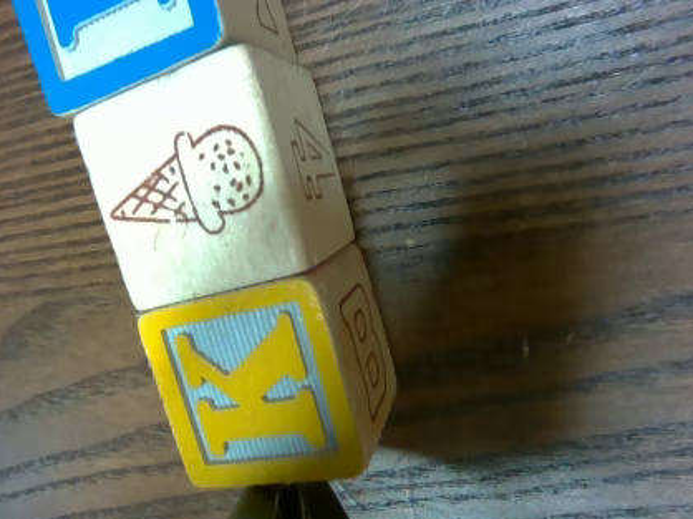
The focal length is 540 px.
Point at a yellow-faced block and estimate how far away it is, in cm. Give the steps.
Location: (269, 350)
Edges: (248, 288), (312, 480)
Size in the image = √((312 - 248)² + (480 - 288)²) = 202 px
Actual size ≈ 3.0 cm
Depth = focal length · actual size / size in the image = 540 · 3.0 / 202 = 8.0 cm
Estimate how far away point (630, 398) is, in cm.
9.2
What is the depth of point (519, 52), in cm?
8.5
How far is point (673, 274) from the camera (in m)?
0.085
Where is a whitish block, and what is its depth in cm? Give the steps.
Location: (208, 151)
Edges: (182, 70), (251, 283)
Size in the image = √((251 - 182)² + (283 - 70)²) = 224 px
Actual size ≈ 3.0 cm
Depth = focal length · actual size / size in the image = 540 · 3.0 / 224 = 7.2 cm
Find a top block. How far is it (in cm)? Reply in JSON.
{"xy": [108, 43], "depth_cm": 7.4}
